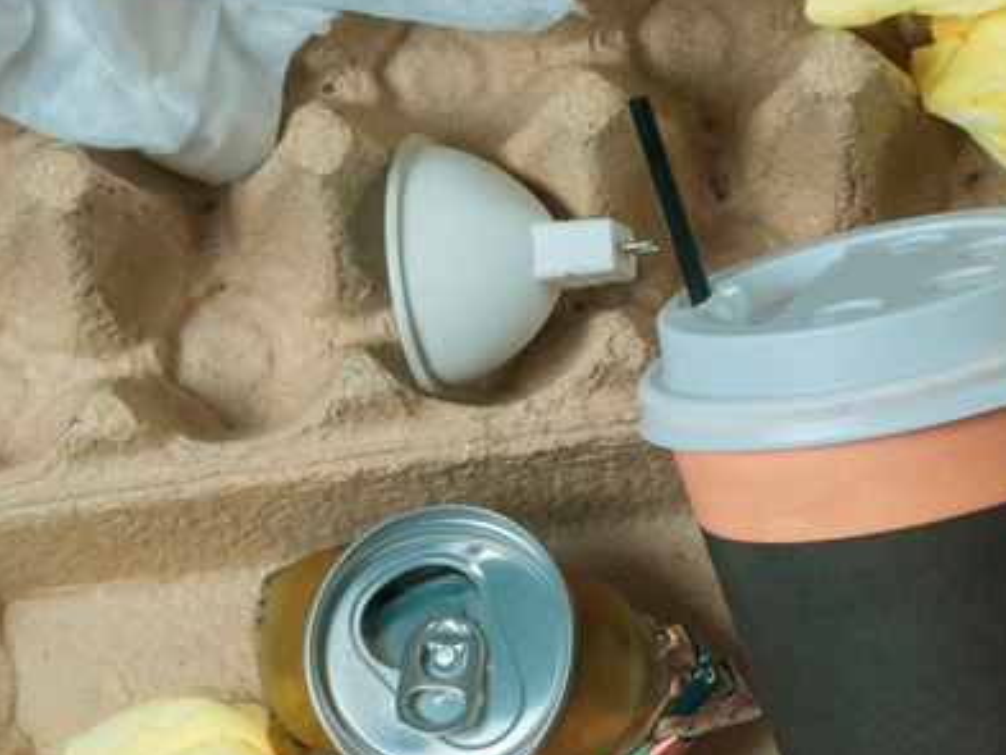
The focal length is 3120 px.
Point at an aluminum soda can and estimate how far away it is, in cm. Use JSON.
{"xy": [456, 659], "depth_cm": 59.7}
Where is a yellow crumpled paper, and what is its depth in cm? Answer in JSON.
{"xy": [984, 14], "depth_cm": 62.1}
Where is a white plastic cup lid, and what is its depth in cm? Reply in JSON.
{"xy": [884, 331], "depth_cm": 53.5}
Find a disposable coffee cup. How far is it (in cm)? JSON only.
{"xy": [940, 574], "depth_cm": 55.1}
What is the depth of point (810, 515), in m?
0.552
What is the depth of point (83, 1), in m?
0.620
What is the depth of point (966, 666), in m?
0.557
